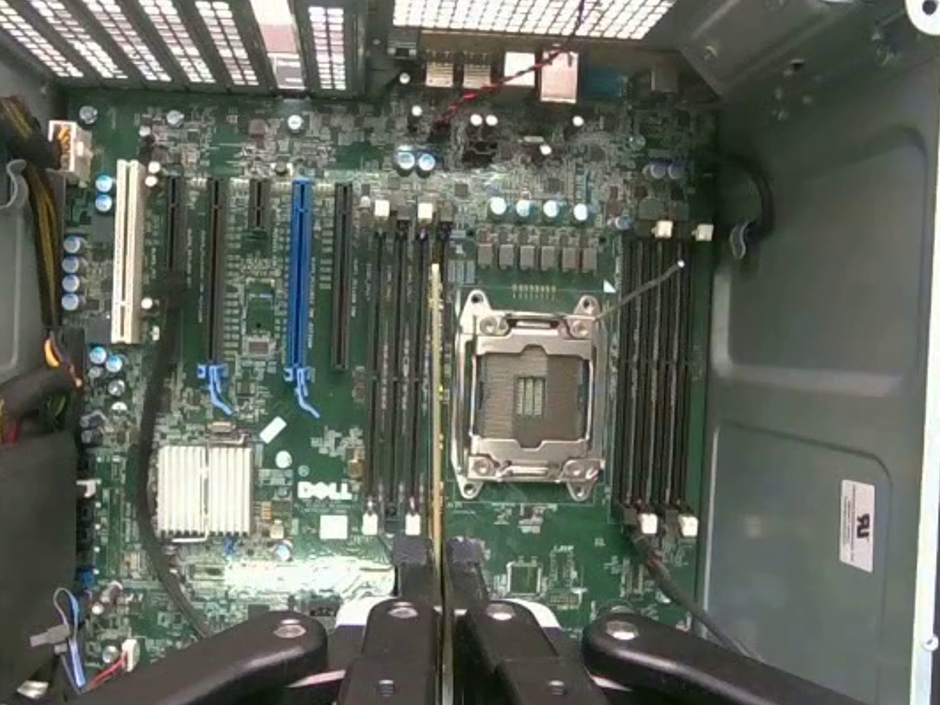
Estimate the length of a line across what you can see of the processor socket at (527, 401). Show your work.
Real size ≈ 8.4 cm
Opposite edges: (526, 480), (530, 312)
Size in the image = √((530 − 526)² + (480 − 312)²) = 168 px
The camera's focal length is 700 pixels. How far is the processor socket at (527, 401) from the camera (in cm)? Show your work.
Distance = focal length × real size ÷ size in the image = 700 × 8.4 ÷ 168 = 35.0 cm
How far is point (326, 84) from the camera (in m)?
0.326
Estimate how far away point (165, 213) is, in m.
0.338
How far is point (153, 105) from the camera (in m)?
0.341
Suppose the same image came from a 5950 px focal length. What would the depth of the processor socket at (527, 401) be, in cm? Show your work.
Distance = focal length × real size ÷ size in the image = 5950 × 8.4 ÷ 168 = 297.5 cm
